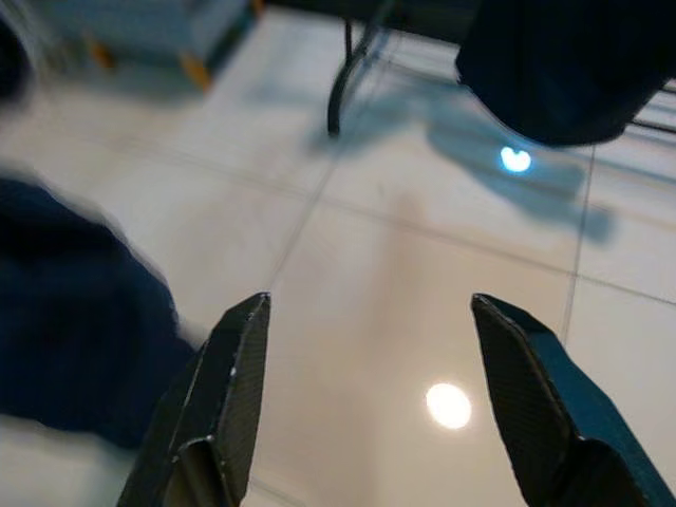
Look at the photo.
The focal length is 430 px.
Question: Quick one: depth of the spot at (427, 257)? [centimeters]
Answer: 84.8cm.

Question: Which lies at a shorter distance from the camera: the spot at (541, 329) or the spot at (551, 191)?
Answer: The spot at (541, 329).

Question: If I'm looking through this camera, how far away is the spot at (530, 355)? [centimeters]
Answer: 8.0cm.

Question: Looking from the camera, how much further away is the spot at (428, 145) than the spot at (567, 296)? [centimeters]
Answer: 19.2cm.

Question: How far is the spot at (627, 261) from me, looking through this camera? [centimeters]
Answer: 81.8cm.

